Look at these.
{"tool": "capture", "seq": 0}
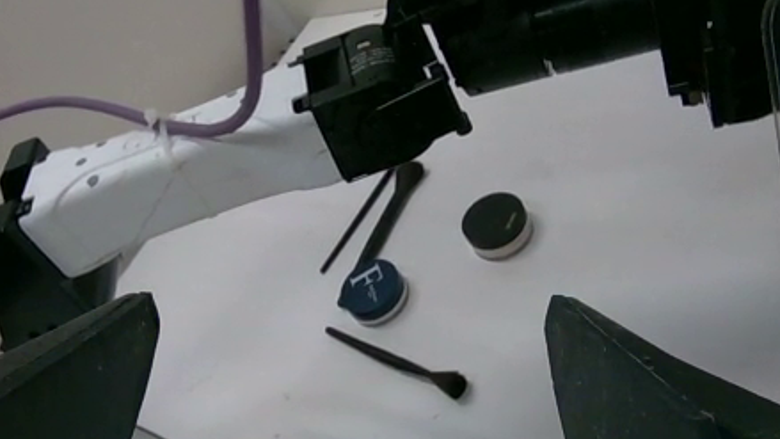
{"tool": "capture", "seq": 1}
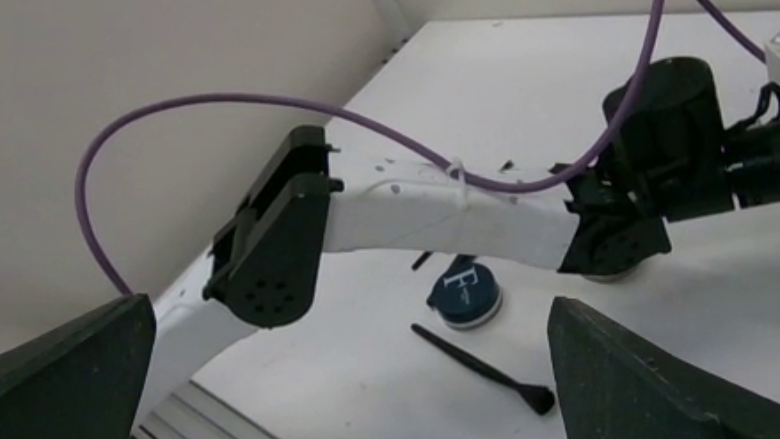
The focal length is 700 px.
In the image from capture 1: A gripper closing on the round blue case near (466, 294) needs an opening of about 65 millimeters.
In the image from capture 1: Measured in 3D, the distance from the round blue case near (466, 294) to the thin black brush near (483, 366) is 75 millimeters.
